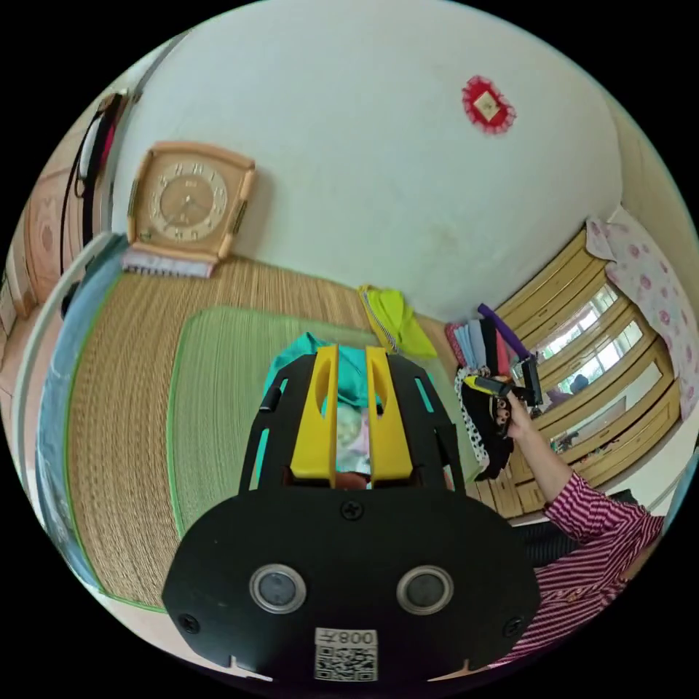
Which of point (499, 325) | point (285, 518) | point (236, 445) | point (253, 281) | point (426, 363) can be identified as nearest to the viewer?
point (285, 518)

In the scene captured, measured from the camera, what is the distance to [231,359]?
0.423 m

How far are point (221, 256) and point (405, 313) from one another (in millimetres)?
774

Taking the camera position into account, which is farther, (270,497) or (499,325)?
(499,325)

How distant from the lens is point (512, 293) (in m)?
1.322

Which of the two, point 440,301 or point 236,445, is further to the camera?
point 440,301

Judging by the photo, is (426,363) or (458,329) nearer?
(426,363)

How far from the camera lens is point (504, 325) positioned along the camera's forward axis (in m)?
1.120

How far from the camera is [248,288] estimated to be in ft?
1.861

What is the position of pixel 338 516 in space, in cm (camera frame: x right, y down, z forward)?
(-0.4, 4.3, 4.6)

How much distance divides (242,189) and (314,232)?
0.961 ft

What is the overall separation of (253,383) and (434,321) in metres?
1.208

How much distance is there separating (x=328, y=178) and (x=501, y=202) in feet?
2.615

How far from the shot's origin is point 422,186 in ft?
1.820

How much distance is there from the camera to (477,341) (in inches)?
44.86

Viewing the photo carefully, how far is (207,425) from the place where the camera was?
1.049 feet

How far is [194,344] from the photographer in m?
0.385

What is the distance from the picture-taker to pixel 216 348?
16.28 inches

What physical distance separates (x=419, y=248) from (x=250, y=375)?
2.720 ft

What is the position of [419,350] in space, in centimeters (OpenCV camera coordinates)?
(27.5, -2.5, 82.7)

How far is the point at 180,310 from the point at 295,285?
39.8 centimetres

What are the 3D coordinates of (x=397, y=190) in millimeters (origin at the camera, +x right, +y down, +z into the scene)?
(156, -574, 561)

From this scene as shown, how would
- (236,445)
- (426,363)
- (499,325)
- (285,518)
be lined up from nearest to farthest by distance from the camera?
1. (285,518)
2. (236,445)
3. (426,363)
4. (499,325)
